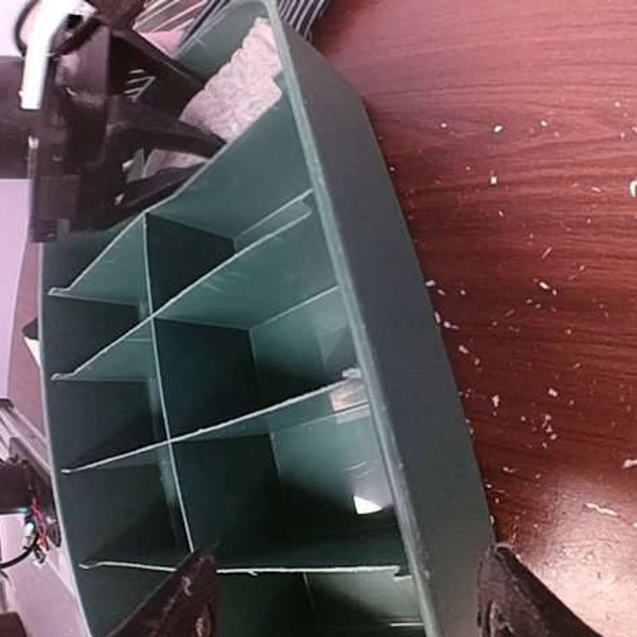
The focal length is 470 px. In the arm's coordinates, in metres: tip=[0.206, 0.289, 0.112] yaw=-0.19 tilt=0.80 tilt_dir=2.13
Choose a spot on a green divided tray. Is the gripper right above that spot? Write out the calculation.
Green divided tray: at (290, 304)
Going straight down, the gripper lands at: (422, 532)
Offset right in the picture ≈ -0.094 m
Offset up in the picture ≈ 0.086 m
Picture right, in the arm's axes = (cos(yaw), sin(yaw)) = (cos(-0.19), sin(-0.19)) = (0.982, -0.189)
Picture up, in the arm's axes = (-sin(yaw), cos(yaw)) = (0.189, 0.982)
Move = offset right * picture right + offset up * picture up = -0.094 * (0.982, -0.189) + 0.086 * (0.189, 0.982) = (-0.076, 0.102) m
Goal = tip + move = (0.206, 0.289) + (-0.076, 0.102) = (0.130, 0.391) m
Distance to move = sqrt((-0.076)^2 + 0.102^2) = 0.127 m
Lined up (within 0.02 m)? 0.127 >= 0.02, so no
